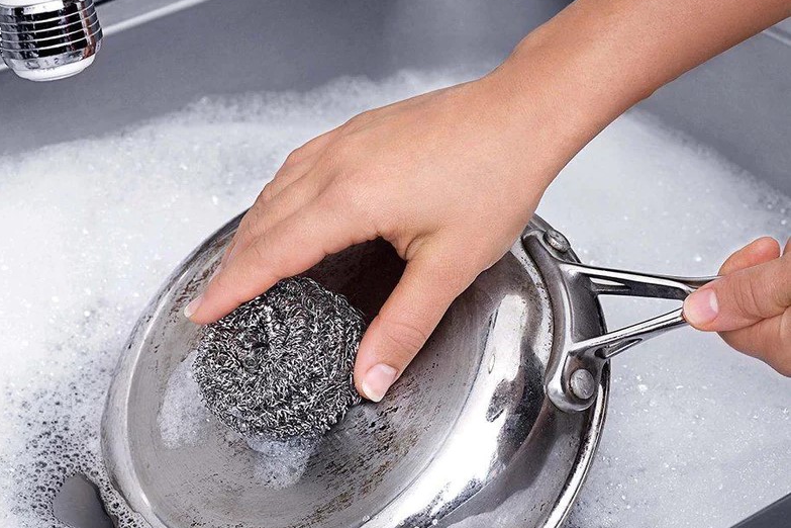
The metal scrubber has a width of 7.4 cm.
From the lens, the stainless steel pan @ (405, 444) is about 66.6 cm away.
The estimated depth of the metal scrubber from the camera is 66.4 cm.
